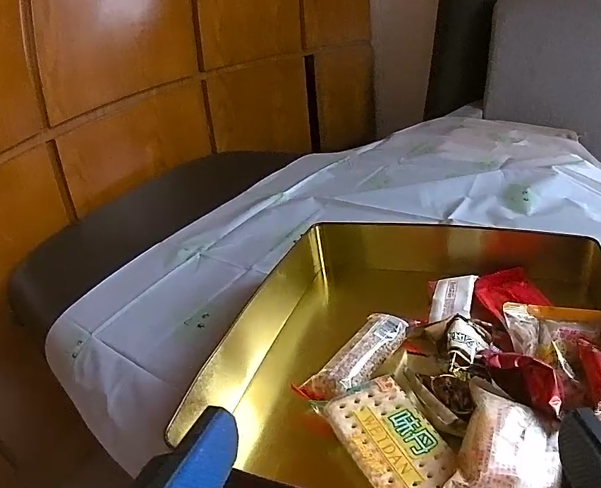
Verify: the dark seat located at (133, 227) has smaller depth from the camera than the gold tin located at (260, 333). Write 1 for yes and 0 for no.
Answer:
0
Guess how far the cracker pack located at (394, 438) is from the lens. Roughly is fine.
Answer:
21 cm
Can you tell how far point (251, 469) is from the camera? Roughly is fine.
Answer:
25 cm
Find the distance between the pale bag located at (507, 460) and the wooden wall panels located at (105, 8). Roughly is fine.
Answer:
92 cm
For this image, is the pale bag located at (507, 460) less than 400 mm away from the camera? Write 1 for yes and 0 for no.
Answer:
1
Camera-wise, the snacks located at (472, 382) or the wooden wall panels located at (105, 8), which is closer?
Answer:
the snacks
